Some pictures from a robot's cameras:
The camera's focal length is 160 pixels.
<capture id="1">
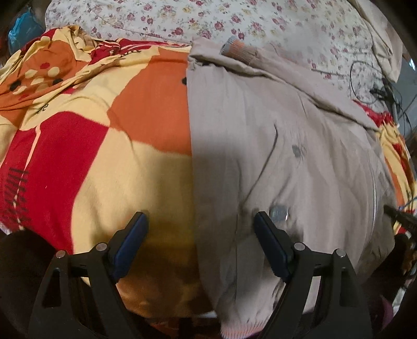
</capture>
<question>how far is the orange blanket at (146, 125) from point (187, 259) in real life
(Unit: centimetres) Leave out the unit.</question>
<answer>12.7</answer>
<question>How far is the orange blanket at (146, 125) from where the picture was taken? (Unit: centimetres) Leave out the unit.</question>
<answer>14.9</answer>
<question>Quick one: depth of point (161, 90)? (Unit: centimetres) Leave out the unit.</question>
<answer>17.9</answer>
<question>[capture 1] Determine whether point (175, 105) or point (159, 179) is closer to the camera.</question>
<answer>point (159, 179)</answer>
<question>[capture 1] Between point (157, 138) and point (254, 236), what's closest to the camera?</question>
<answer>point (254, 236)</answer>
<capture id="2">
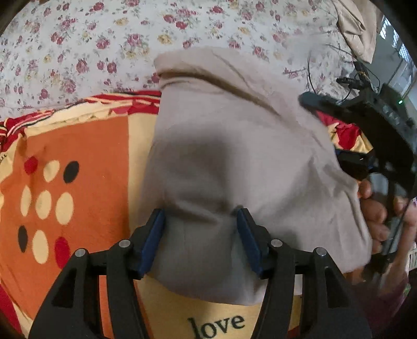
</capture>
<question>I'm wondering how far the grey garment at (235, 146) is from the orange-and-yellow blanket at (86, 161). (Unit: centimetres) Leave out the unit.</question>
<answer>18.1</answer>
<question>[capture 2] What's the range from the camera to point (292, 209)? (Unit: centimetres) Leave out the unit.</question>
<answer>12.9</answer>
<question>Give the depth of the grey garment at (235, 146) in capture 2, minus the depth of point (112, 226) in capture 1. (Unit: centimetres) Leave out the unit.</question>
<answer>2.9</answer>
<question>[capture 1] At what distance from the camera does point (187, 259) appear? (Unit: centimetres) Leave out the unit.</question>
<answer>10.6</answer>
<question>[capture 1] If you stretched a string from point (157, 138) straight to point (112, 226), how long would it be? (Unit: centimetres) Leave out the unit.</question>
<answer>8.7</answer>
